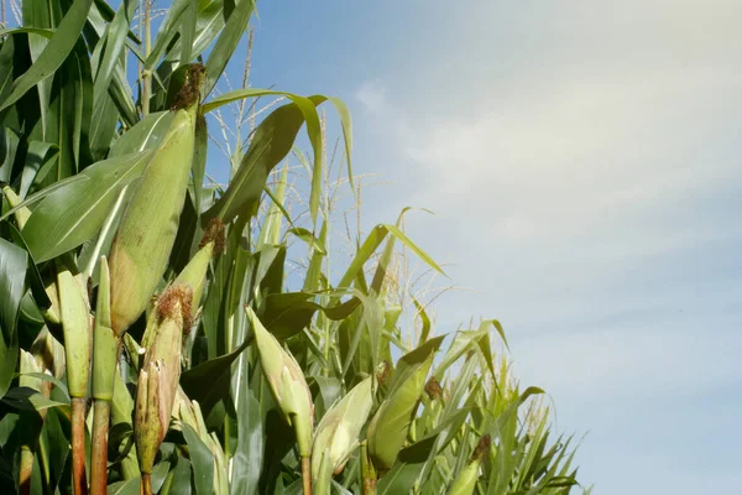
Give the depth of the corn husk @ (151, 225) relative to the camera. Roughly is fine. Say it as you would aloud.
one hundred nineteen centimetres
What's the depth of the drooping leaf @ (81, 206) in this frame? Roughly is fine. Say it as you would aloud.
one hundred twenty-nine centimetres
So how far away from us is point (153, 376) in this picture? Roughly is fine. Say it as you would aloud.
one hundred sixteen centimetres
How far from the camera would you say point (113, 277) is? Roughly is fine. Say it as you would aloud.
one hundred seventeen centimetres
Find the depth of point (3, 253). Roughly is fine. Say it as you would aloud.
one hundred twenty-one centimetres
Between the drooping leaf @ (81, 206) and the corn husk @ (151, 225), what's the distance? Roughly is fine. Say it as you would aloud.
fourteen centimetres
Check whether the distance from the camera to point (127, 260) is below 60 centimetres. Return a boolean.
false
